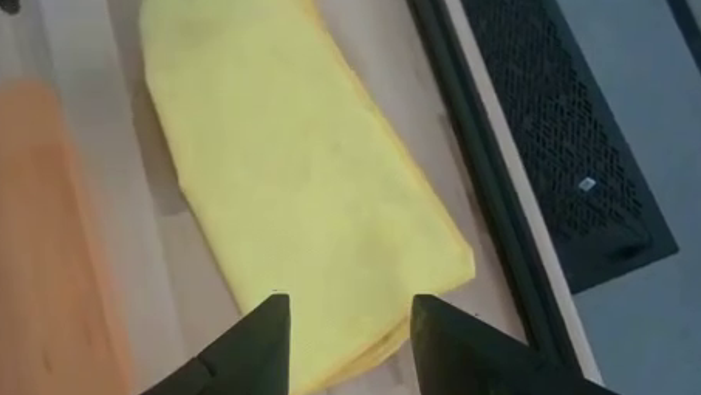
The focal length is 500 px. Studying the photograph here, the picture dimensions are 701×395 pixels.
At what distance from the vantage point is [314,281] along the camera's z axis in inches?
12.76

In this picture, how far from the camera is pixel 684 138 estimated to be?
1.559 metres

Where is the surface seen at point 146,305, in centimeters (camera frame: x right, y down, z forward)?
(-13.0, 6.9, 30.5)

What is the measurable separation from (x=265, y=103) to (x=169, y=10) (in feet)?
0.333

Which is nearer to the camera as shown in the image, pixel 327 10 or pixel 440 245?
pixel 440 245

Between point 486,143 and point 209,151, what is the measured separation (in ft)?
0.653

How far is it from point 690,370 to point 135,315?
150.1 cm

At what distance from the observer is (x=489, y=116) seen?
388mm

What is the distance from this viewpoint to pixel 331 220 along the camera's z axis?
0.331 m

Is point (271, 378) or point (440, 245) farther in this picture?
point (440, 245)

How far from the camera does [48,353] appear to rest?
0.283m

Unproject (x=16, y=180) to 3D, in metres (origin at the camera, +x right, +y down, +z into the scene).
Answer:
(-0.217, -0.011, 0.306)

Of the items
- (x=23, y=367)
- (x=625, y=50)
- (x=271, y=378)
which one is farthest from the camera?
(x=625, y=50)

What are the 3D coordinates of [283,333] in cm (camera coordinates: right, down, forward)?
(-1.2, 2.4, 8.5)

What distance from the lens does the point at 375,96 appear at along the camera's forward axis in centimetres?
38.6

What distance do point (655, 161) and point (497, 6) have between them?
3.232 ft

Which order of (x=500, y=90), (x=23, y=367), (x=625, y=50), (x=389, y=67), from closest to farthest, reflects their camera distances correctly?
(x=23, y=367)
(x=389, y=67)
(x=500, y=90)
(x=625, y=50)

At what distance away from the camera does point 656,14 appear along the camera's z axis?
167.5cm

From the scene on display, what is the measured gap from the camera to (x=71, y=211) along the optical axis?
309 millimetres

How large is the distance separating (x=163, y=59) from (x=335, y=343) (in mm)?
229

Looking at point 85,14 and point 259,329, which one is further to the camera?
point 85,14

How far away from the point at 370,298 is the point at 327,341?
0.039 meters

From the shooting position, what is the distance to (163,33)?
0.355m
